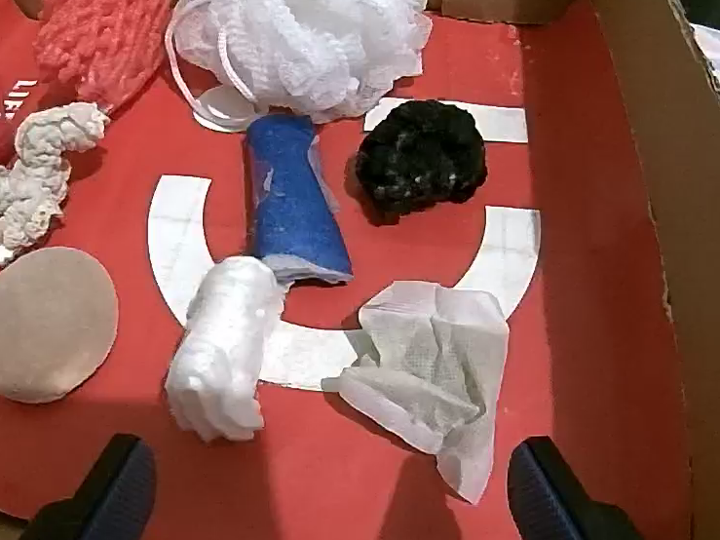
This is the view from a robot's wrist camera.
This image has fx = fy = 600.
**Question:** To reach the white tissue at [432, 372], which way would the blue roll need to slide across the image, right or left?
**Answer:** right

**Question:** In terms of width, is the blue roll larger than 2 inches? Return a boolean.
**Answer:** false

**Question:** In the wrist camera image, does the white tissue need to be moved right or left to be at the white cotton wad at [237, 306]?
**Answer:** left

